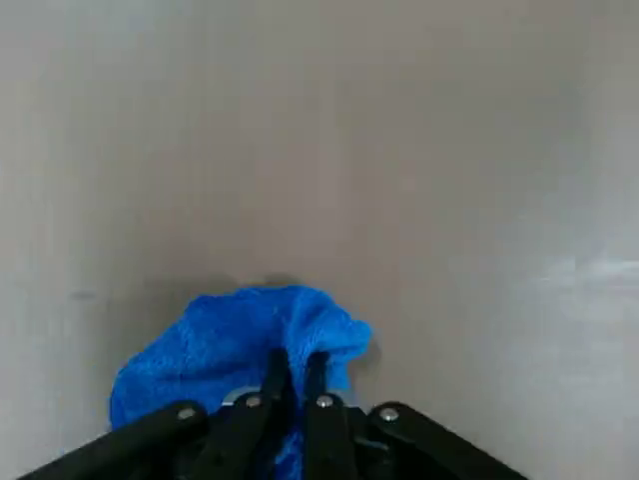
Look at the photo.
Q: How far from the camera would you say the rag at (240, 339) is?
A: about 5.9 inches
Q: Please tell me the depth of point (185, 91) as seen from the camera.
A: about 6.3 inches
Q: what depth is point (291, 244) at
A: about 6.6 inches
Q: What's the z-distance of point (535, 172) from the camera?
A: about 7.0 inches
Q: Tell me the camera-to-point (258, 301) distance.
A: about 6.1 inches
